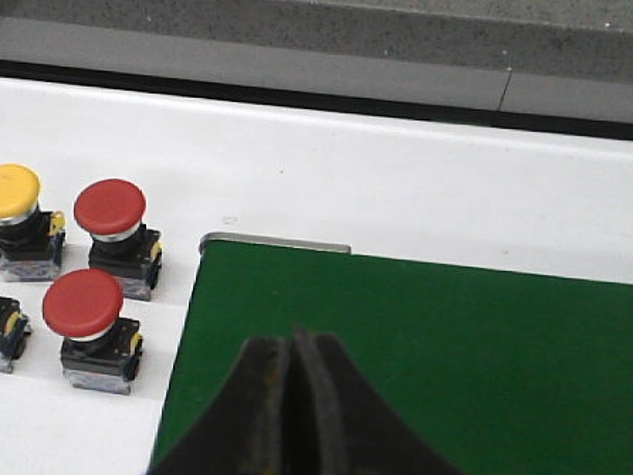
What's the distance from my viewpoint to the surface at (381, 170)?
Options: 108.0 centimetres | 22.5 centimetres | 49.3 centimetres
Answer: 49.3 centimetres
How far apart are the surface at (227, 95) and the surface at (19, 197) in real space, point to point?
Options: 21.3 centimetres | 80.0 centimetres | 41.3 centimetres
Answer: 21.3 centimetres
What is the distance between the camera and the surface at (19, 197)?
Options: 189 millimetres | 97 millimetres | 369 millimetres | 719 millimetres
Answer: 369 millimetres
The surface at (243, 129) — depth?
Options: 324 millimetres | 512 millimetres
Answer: 512 millimetres
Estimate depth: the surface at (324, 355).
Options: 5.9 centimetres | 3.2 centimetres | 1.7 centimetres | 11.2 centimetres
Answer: 11.2 centimetres
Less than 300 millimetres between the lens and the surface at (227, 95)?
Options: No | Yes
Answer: No
